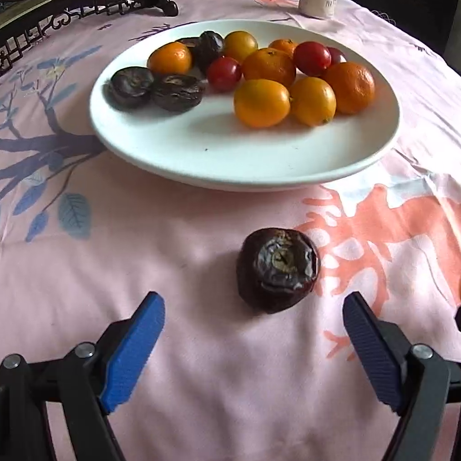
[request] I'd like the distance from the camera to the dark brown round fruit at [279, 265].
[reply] 0.125 m
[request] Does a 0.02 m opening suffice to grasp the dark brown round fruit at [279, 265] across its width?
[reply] No
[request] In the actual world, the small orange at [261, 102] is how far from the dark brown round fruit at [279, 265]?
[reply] 0.113 m
